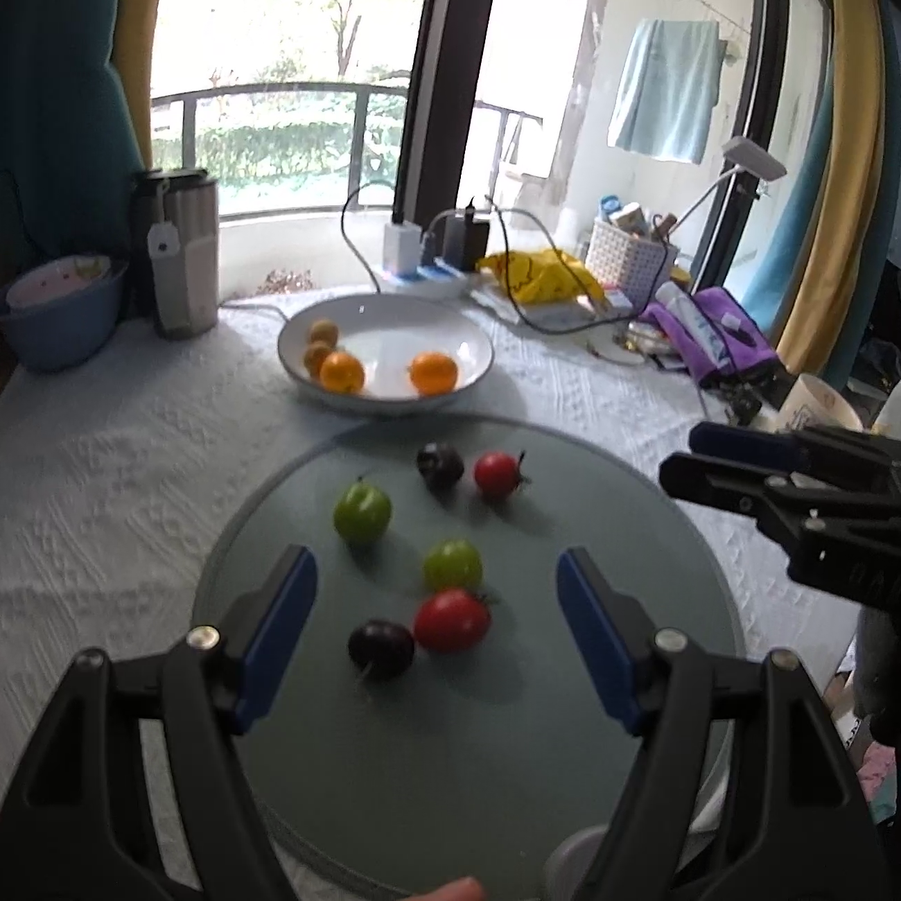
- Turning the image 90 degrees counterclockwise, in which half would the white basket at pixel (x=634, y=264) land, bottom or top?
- Top
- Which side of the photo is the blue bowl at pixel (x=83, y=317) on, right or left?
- Left
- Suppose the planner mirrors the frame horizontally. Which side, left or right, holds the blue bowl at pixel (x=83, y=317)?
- Right
